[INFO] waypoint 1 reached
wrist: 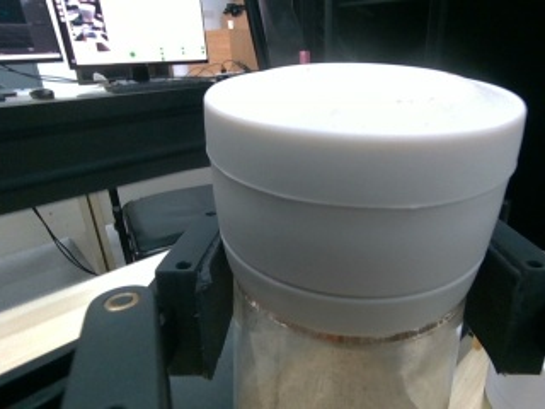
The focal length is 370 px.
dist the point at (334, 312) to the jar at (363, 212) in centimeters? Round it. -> Best guess: 2 centimeters.
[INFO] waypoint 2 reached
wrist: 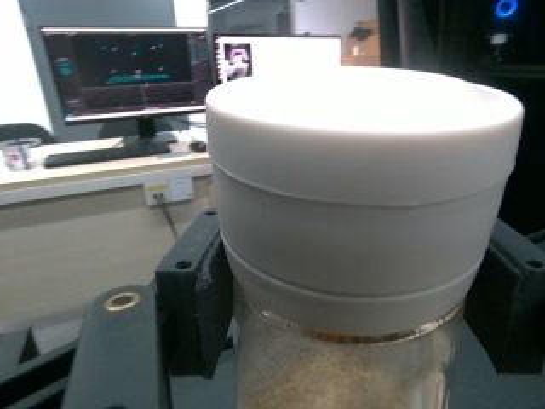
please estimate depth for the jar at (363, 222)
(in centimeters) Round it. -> Depth: 6 centimeters.
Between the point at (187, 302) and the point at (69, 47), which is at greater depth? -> The farther one is the point at (69, 47).
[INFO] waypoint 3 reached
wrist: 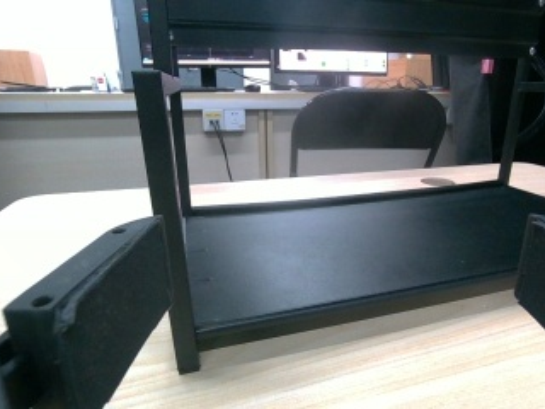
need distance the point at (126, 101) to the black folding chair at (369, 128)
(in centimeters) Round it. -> I'd say 94 centimeters.
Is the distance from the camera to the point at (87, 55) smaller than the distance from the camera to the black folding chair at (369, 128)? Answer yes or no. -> no
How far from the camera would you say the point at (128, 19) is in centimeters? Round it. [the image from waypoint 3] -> Close to 185 centimeters.
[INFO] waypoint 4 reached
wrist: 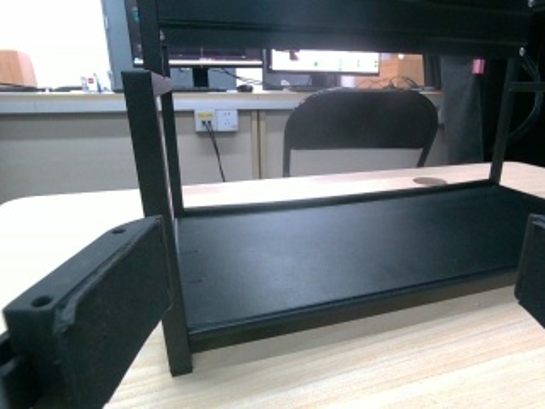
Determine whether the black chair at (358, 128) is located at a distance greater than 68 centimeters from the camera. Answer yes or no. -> yes
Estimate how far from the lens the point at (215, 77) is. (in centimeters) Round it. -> It's 193 centimeters away.
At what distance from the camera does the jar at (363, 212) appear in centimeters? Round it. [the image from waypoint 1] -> I'd say 5 centimeters.
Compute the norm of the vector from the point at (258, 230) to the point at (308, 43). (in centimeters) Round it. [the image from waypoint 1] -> approx 153 centimeters
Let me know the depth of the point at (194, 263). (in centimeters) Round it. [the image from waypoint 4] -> The point at (194, 263) sits about 28 centimeters away.
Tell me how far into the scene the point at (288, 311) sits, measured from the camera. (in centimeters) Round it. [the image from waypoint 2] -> It's about 7 centimeters away.
